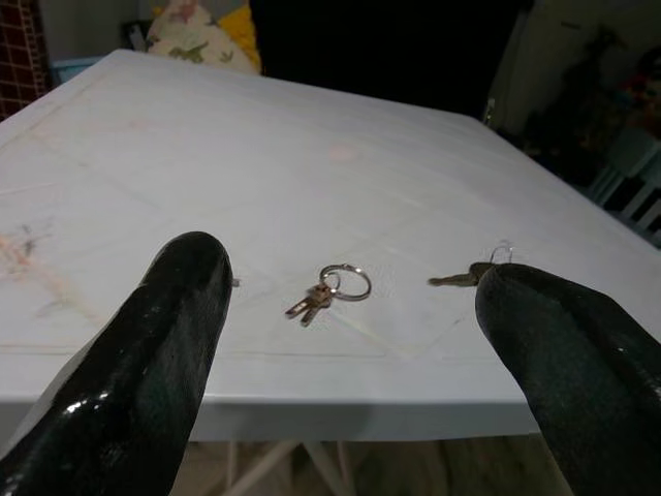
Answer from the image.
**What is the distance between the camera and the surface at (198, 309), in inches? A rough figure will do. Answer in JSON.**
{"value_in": 3}

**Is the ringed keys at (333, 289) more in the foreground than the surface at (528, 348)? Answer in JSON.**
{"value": false}

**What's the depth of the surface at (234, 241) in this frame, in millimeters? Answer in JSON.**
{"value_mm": 350}

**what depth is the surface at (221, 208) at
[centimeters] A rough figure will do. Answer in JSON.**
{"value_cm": 39}

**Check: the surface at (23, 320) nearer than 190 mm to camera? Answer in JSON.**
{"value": false}

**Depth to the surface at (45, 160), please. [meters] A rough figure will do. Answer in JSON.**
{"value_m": 0.40}

